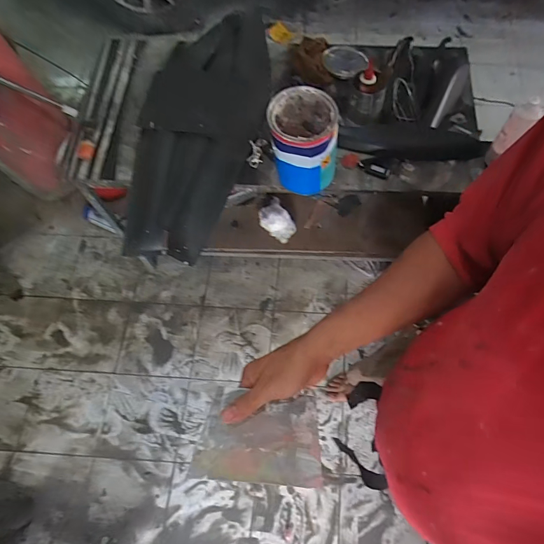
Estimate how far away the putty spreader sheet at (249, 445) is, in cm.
40.9
